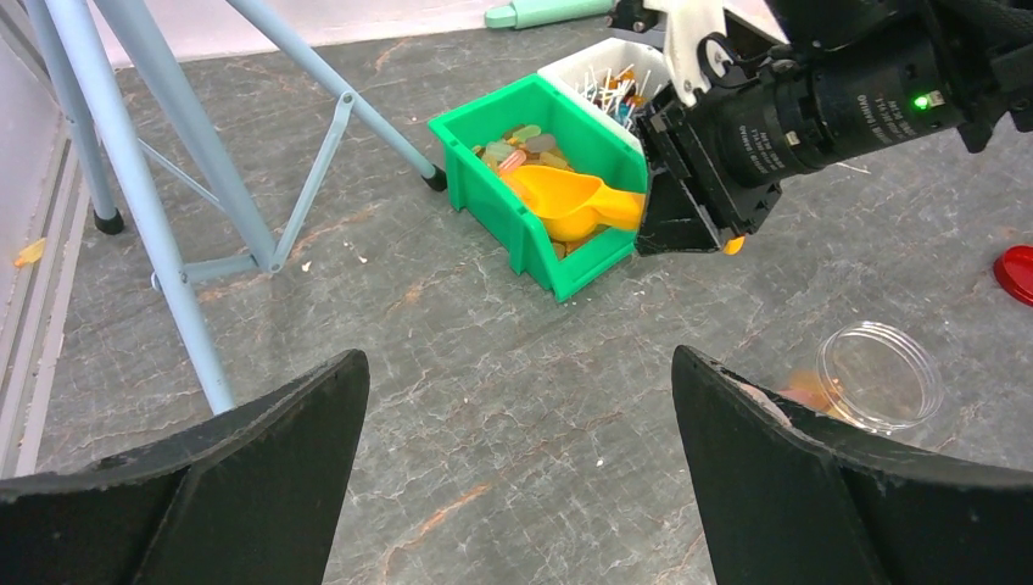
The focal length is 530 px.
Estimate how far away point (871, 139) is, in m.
0.243
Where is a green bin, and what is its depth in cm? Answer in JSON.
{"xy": [529, 102], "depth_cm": 48.3}
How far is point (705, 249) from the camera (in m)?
0.334
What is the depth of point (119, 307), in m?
0.417
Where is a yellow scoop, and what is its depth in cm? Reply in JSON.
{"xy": [568, 198], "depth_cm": 43.4}
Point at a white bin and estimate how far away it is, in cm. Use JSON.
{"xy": [614, 54], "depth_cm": 52.4}
